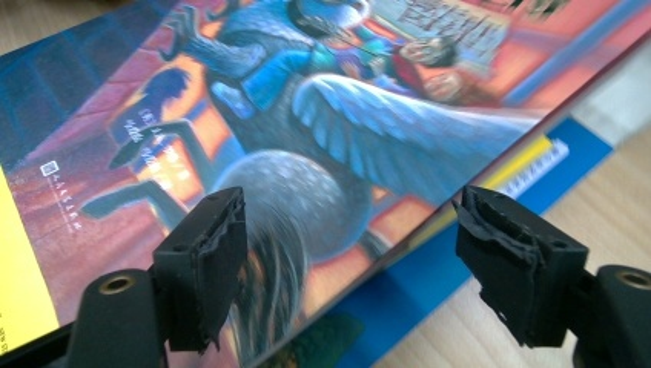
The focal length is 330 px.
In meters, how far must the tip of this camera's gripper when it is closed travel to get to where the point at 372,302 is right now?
0.040

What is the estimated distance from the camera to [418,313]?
0.124 m

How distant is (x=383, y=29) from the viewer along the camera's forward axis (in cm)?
14.6

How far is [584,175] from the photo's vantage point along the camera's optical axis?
0.150m

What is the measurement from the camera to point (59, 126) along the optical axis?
0.418ft

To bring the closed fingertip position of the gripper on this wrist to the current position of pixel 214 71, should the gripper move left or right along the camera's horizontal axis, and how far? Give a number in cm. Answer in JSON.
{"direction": "left", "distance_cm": 5.5}

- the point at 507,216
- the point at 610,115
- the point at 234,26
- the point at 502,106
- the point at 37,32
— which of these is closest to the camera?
the point at 507,216

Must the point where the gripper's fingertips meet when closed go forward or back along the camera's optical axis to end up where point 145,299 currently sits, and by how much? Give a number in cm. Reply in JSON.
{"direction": "back", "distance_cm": 5.3}

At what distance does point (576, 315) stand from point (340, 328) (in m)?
0.078

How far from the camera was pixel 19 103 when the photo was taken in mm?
132

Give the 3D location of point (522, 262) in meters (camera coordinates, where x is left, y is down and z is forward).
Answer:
(-0.040, 0.016, 0.067)

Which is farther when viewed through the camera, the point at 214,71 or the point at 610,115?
the point at 610,115

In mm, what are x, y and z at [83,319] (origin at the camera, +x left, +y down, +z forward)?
(40, 22, 55)

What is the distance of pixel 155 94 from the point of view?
133mm

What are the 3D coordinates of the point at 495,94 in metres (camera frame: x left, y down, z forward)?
(-0.066, -0.035, 0.127)

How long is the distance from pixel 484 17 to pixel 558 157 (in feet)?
0.238

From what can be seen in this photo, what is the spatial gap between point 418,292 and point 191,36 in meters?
0.145

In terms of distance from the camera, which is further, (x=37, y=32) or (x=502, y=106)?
(x=37, y=32)

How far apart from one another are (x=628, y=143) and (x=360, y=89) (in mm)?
183

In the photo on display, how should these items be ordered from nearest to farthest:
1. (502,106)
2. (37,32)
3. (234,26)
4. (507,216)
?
1. (507,216)
2. (502,106)
3. (234,26)
4. (37,32)

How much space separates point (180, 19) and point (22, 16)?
0.192m

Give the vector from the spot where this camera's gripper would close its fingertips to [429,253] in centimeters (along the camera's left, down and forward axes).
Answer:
(-3.3, 2.0, 2.2)

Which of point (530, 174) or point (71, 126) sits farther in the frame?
point (530, 174)

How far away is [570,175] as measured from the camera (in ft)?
0.493

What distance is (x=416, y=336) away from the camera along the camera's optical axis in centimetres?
15.3

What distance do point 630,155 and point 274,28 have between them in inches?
8.51

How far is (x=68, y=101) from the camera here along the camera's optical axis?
0.433 ft
